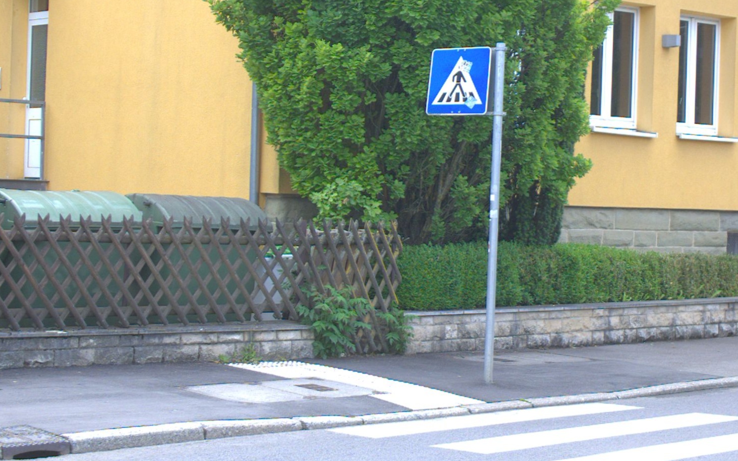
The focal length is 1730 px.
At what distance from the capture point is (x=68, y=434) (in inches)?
446

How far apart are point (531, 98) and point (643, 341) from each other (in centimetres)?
408

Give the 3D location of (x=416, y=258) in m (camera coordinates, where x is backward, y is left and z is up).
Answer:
(-17.07, -0.47, -0.27)

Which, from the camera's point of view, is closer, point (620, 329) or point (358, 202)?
point (358, 202)

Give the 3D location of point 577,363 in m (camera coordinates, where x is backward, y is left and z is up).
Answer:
(-17.39, -2.09, -1.33)

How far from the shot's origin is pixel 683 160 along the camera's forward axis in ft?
72.2

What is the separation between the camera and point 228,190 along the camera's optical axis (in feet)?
62.9

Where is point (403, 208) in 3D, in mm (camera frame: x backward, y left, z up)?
(-17842, -354, 221)

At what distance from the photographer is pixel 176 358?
14594mm

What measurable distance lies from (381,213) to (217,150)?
3.08 m

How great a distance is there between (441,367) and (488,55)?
9.75ft

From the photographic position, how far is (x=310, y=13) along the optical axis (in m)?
16.7

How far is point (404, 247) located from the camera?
1672 cm

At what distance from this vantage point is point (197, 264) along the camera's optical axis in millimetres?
15054

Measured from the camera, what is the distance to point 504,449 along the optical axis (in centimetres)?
1199

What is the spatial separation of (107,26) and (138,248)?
23.9ft

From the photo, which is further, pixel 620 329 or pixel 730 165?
pixel 730 165

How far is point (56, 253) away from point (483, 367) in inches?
171

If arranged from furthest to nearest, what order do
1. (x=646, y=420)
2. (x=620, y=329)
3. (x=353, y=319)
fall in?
1. (x=620, y=329)
2. (x=353, y=319)
3. (x=646, y=420)

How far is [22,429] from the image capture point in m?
11.3

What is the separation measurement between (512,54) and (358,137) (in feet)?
8.53

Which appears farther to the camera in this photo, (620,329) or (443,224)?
(620,329)

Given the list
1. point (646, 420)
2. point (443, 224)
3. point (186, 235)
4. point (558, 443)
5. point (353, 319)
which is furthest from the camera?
point (443, 224)
